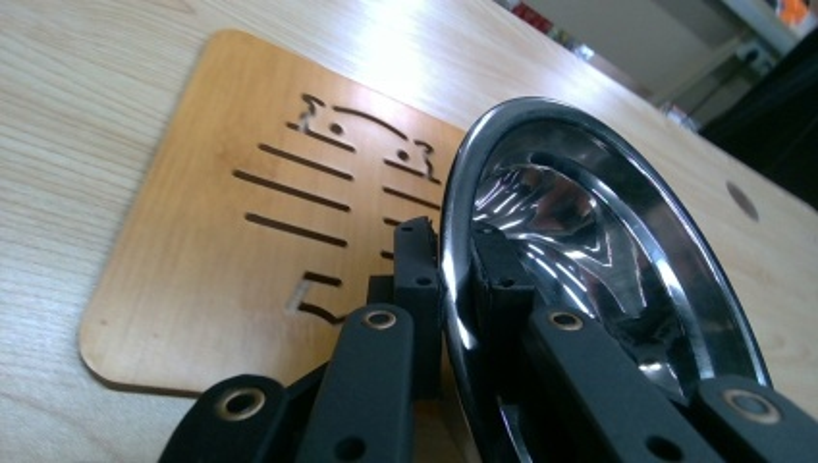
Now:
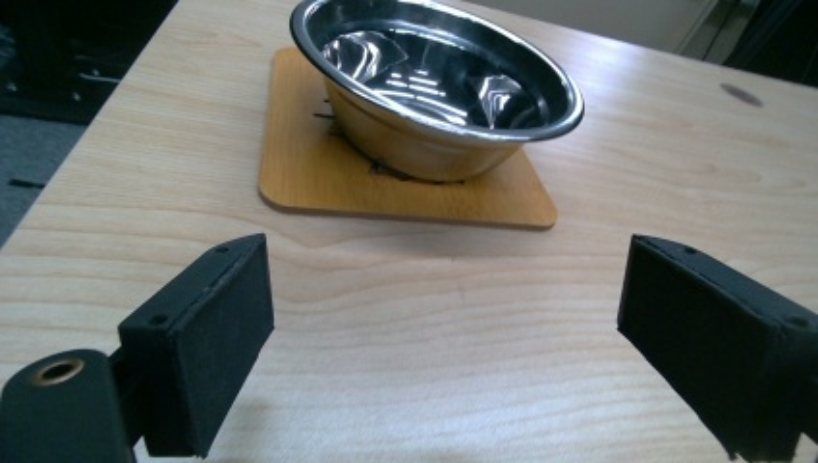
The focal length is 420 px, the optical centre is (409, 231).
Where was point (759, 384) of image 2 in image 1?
on the gripper
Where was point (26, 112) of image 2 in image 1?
out of view
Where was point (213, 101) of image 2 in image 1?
[67, 111]
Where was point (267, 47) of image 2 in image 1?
[204, 18]
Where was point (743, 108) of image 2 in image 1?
[742, 222]
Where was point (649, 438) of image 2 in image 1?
out of view
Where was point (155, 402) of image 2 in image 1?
on the gripper
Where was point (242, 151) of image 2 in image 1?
[82, 231]
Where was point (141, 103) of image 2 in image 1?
out of view
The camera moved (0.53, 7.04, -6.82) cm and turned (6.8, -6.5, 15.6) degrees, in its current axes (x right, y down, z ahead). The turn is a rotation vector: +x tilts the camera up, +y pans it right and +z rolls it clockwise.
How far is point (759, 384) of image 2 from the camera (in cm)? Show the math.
Same point in image 1: it moves with the camera, so can't triangulate
Depth by eye ≈ 6.4 cm
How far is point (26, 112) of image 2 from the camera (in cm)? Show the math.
Same point in image 1: out of view, so can't triangulate
Depth by eye ≈ 105.4 cm
